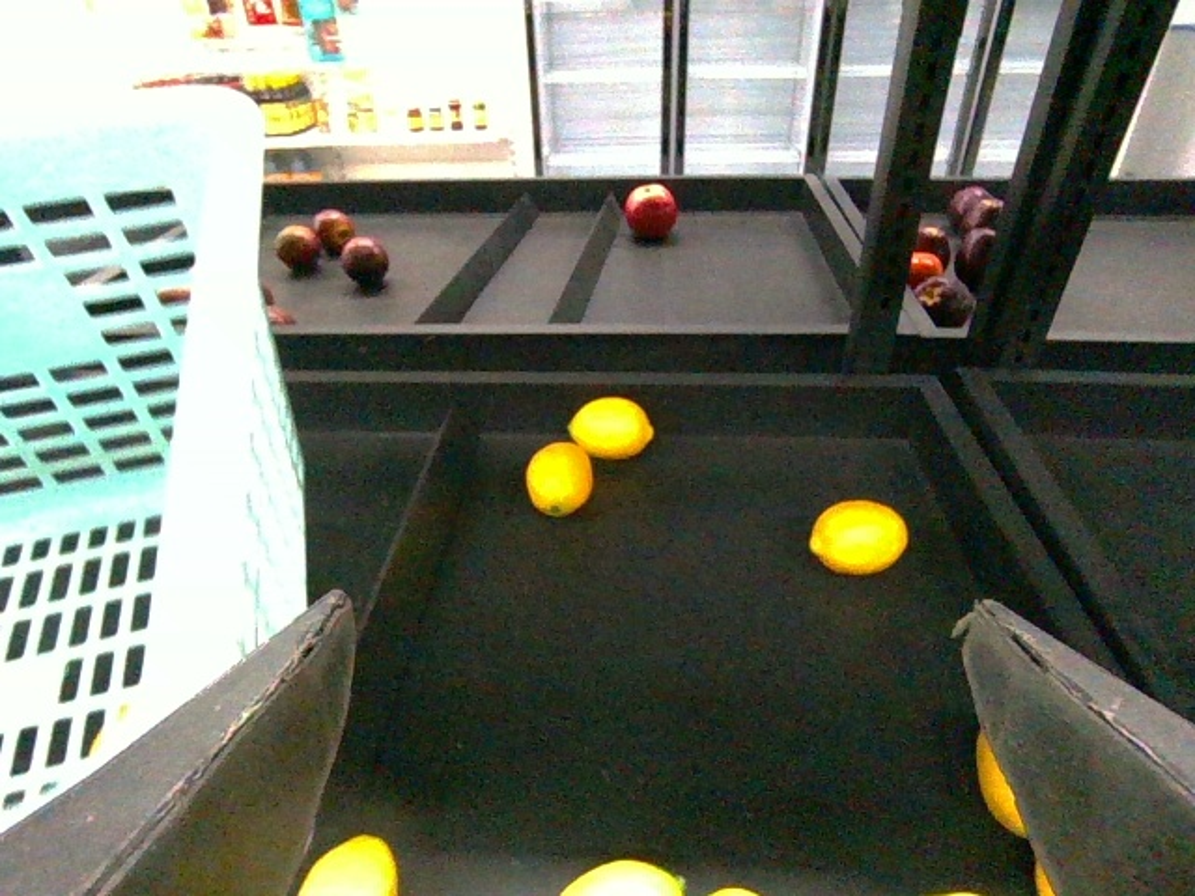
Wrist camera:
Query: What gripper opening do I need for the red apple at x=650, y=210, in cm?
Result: Approximately 10.0 cm.
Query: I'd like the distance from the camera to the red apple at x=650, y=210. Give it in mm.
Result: The red apple at x=650, y=210 sits about 1365 mm away.
